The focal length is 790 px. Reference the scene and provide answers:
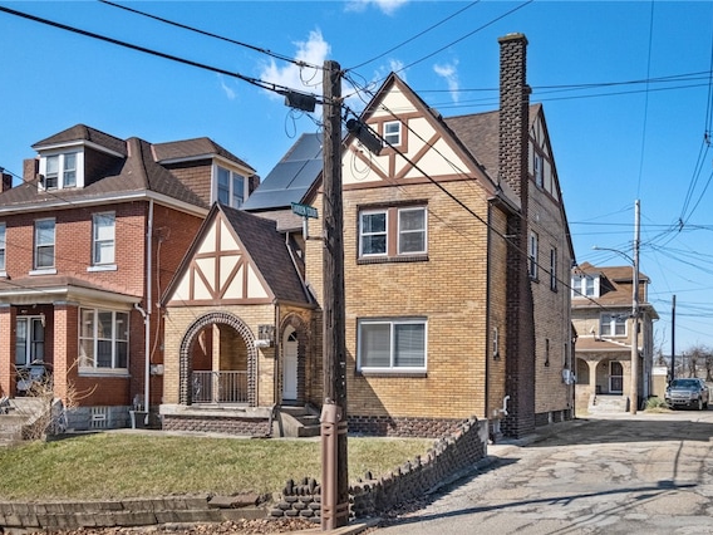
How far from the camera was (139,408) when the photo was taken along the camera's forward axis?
78.0ft

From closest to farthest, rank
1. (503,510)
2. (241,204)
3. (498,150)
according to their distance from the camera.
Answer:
1. (503,510)
2. (498,150)
3. (241,204)

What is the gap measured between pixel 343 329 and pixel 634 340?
27.4m

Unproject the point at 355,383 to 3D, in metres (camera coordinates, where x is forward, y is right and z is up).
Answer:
(20.80, -0.02, -3.07)

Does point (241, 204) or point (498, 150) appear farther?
point (241, 204)

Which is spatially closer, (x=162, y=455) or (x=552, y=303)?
(x=162, y=455)

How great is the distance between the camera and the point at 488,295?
19.8 meters

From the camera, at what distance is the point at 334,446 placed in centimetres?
1152

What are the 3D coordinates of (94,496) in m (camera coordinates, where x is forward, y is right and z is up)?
(14.54, -4.81, -4.21)

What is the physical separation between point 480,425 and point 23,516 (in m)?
9.76

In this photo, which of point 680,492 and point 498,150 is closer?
point 680,492

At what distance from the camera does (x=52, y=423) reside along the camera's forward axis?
20038 mm

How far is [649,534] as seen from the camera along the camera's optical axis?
10490 mm

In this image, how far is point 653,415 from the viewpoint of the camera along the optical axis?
1450 inches

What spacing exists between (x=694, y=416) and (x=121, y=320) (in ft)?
84.1

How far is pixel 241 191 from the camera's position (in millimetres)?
29573

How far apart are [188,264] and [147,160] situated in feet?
25.7

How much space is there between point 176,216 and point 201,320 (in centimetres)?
563

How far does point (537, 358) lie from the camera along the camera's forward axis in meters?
24.6

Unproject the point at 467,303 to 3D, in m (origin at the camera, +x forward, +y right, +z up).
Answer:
(19.83, 2.80, -0.90)

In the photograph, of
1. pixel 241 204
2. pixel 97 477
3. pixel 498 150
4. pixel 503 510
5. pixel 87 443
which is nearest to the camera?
pixel 503 510

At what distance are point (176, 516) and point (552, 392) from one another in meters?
16.7

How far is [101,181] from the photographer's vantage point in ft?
86.1
